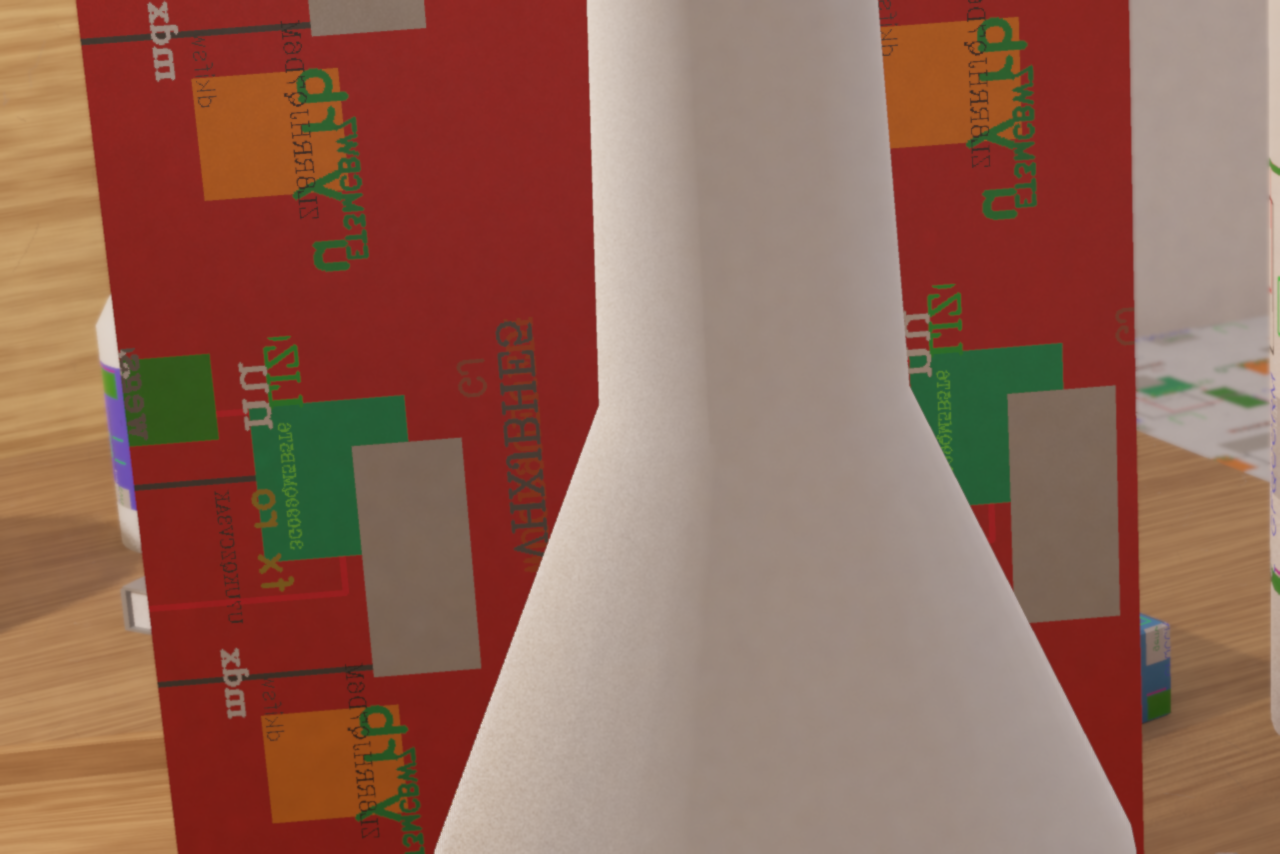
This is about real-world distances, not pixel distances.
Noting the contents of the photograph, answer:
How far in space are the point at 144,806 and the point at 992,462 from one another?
0.295 m

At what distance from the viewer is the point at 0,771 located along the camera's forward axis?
823 millimetres

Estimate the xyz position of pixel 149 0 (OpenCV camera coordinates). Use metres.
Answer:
(-0.093, -0.081, 0.574)

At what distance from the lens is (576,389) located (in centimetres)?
60.1

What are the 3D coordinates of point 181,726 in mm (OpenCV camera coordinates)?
(-93, 61, 617)

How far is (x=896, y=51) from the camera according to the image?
0.585 meters

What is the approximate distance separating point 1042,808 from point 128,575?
2.357ft

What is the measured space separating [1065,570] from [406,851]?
14.8 centimetres

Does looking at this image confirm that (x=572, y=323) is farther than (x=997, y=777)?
Yes

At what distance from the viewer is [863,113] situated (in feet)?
0.967

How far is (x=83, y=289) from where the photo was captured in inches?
44.33

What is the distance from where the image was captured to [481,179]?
23.14 inches

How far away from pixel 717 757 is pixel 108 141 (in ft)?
1.047

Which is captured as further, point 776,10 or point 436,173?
point 436,173

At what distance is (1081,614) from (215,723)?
0.586ft

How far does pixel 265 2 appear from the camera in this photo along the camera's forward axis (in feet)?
1.888

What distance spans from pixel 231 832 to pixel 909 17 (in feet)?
0.708

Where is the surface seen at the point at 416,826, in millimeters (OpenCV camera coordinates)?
(-46, 83, 626)

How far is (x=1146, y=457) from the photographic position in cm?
104.1

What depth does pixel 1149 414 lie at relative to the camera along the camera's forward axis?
133.72 inches

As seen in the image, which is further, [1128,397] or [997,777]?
[1128,397]
